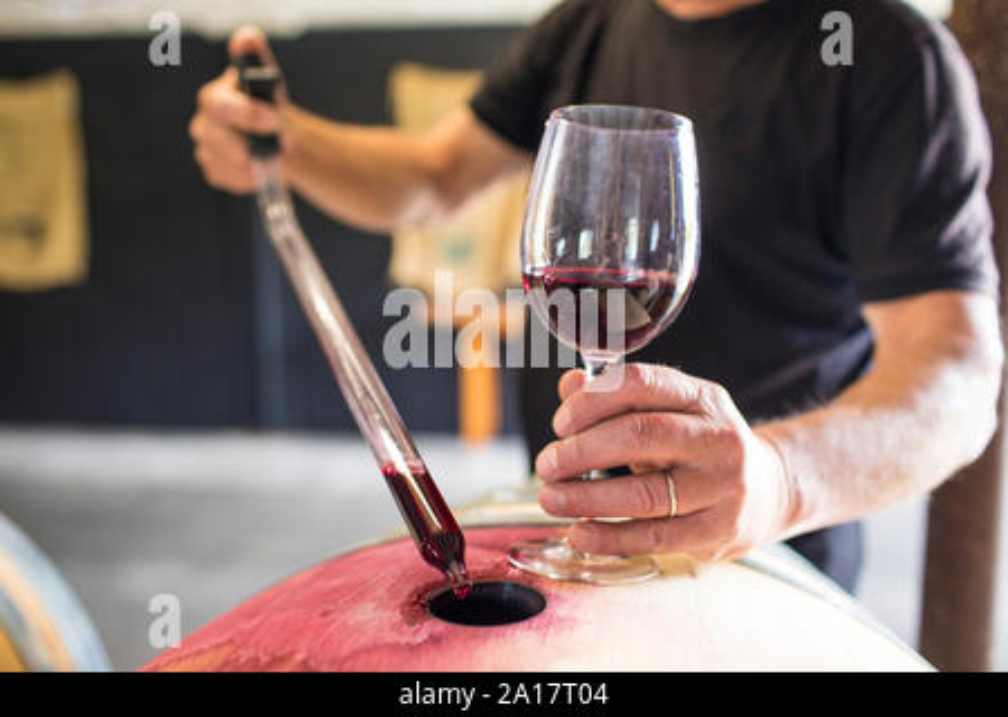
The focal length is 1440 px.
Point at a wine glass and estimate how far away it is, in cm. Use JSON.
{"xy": [608, 263], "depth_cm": 61.5}
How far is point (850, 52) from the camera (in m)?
0.829
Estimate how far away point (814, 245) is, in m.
0.878
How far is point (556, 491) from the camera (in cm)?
61.3
